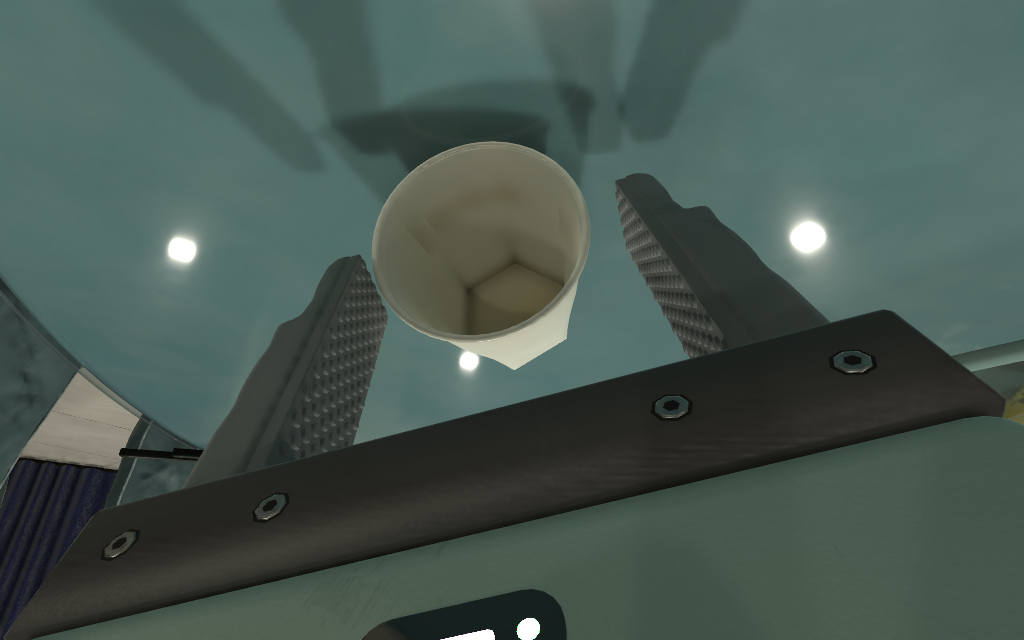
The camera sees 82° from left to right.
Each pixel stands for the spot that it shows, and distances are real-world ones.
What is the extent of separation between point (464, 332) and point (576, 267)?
83 millimetres

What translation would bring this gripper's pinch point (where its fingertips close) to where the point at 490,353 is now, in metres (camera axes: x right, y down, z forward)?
(-0.002, 0.032, 0.011)

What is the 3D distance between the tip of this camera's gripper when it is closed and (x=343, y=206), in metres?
0.072

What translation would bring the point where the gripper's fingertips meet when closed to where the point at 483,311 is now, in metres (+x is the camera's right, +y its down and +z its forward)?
(-0.007, 0.018, 0.060)

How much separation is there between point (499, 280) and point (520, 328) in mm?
85

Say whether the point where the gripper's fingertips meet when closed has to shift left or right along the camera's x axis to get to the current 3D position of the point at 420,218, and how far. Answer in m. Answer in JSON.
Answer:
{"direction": "left", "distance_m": 0.026}

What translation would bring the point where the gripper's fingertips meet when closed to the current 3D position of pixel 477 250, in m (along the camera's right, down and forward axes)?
(-0.009, -0.006, 0.048)

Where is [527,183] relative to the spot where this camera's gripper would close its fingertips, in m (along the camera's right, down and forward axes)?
(0.010, -0.025, 0.014)

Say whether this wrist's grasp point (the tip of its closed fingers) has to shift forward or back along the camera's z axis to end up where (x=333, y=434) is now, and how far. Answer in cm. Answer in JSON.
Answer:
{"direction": "back", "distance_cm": 5.6}

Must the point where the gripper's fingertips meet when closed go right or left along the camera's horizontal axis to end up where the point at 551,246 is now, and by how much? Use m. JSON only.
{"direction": "right", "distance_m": 0.020}

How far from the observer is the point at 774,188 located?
0.204 meters

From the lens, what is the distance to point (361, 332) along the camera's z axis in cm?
16.5

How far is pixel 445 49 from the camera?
0.160 meters

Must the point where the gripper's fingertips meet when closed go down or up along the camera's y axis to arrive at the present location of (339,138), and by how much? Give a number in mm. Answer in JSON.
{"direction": "up", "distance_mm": 37}

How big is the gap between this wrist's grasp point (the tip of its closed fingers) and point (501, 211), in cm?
3.8

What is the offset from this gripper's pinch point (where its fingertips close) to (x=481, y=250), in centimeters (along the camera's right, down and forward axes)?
(-0.7, -0.6, 4.9)

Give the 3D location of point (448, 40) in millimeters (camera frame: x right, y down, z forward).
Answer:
(-17, -74, 157)

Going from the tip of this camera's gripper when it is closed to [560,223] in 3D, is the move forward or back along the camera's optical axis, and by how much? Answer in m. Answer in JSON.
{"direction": "forward", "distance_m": 0.019}

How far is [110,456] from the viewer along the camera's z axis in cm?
377.5

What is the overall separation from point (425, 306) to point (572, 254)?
2.16 inches
